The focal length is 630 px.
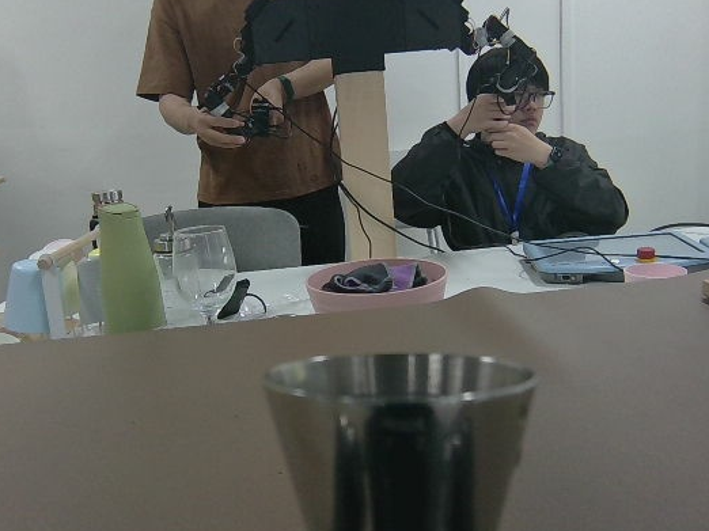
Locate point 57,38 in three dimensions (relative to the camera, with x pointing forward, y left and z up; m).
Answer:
(2.368, 1.127, 0.863)

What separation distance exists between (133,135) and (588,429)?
239.6cm

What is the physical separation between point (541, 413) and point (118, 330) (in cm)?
50.3

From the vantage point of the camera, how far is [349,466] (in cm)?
15.0

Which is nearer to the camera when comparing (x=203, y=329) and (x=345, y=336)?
(x=345, y=336)

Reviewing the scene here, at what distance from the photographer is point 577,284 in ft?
3.611

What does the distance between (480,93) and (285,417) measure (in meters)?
1.288

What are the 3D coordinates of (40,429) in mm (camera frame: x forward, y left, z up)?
(476, 239, -125)

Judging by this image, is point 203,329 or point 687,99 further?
point 687,99

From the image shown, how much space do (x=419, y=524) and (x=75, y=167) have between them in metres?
2.634

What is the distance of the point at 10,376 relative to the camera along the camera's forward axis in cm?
58.8

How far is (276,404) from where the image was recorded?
6.88 inches

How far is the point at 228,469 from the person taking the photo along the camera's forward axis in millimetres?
400

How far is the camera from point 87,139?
2.471 meters

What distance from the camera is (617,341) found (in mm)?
554

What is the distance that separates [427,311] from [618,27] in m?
2.443

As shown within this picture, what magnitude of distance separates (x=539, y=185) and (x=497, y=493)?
4.560 feet

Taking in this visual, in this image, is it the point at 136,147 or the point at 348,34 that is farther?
the point at 136,147

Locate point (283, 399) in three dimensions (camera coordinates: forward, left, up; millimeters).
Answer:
(167, 19, -36)

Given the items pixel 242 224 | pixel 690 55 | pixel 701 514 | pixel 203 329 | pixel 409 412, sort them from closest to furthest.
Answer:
pixel 409 412 → pixel 701 514 → pixel 203 329 → pixel 242 224 → pixel 690 55

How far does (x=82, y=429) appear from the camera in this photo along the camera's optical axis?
471 millimetres

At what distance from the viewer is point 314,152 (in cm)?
161.5

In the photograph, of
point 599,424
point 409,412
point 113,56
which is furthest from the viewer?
point 113,56
